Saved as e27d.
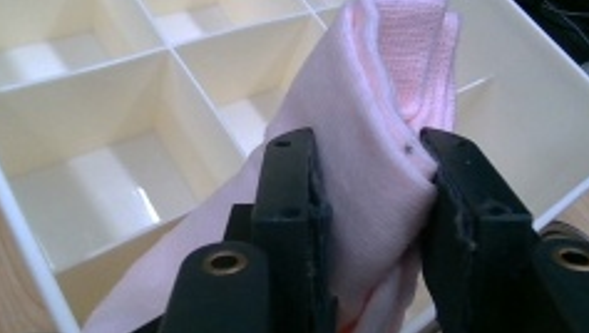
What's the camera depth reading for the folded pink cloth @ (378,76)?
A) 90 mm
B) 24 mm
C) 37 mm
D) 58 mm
A
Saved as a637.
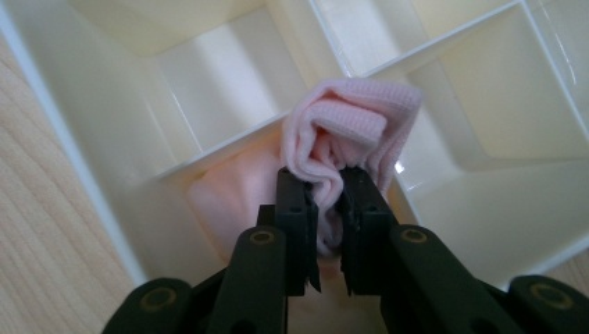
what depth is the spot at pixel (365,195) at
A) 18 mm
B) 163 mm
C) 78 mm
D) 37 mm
C
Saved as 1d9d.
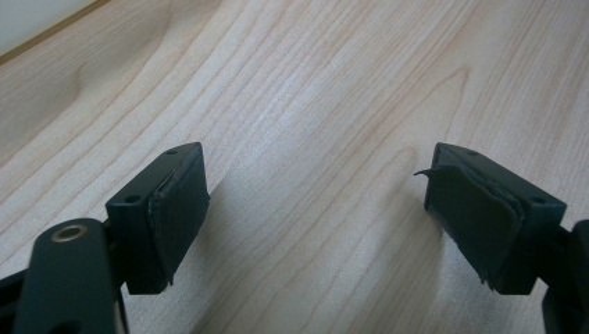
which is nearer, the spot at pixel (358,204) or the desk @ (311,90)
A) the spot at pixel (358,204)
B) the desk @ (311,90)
A
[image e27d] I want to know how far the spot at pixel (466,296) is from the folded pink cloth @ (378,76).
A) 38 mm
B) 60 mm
A
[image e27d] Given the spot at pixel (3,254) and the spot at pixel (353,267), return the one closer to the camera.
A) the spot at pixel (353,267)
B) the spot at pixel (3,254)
A
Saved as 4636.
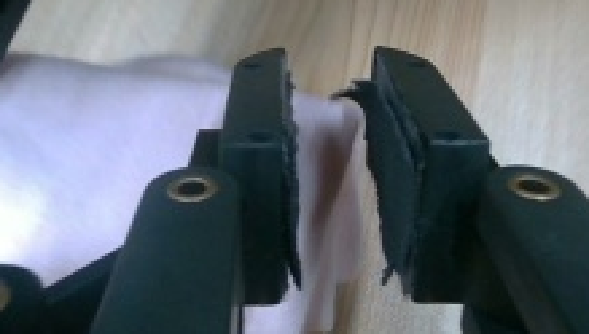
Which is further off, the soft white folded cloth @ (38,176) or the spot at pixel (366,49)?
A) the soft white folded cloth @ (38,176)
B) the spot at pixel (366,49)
B
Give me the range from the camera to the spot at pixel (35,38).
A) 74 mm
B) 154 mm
B
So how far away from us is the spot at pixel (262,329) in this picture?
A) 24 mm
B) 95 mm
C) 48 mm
B
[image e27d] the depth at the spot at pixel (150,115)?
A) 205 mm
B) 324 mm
A
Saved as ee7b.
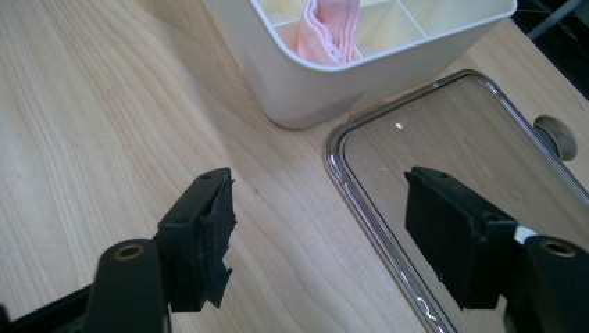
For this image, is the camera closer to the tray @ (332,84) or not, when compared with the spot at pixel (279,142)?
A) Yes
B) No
A
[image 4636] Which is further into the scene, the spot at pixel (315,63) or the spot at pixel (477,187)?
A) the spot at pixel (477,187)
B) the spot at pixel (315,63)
B
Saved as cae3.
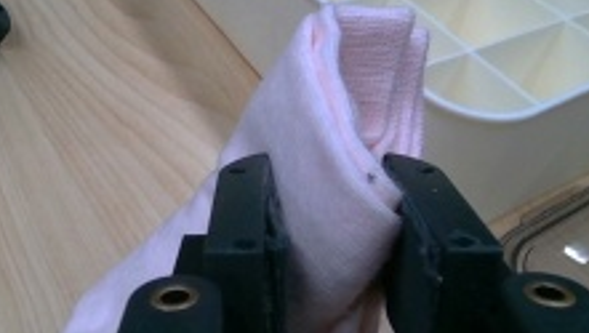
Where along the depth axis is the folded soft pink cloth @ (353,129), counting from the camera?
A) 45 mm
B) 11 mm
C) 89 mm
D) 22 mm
C
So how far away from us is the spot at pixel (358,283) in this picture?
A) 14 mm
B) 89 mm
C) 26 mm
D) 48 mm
B
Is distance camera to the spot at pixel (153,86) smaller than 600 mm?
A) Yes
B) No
A
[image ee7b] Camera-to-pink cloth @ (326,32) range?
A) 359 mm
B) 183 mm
B
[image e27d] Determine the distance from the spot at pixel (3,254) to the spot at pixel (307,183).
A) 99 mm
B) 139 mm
B
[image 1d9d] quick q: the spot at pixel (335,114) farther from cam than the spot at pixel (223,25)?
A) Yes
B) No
B
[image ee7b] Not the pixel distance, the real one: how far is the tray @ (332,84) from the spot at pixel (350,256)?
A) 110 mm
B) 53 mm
A
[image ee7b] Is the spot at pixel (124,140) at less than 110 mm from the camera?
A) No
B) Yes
A
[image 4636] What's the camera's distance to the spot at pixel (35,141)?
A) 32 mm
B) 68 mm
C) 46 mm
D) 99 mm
D
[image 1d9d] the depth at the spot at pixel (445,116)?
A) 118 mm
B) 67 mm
A
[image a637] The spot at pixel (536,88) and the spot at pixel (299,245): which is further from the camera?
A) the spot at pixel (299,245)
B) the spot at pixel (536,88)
B
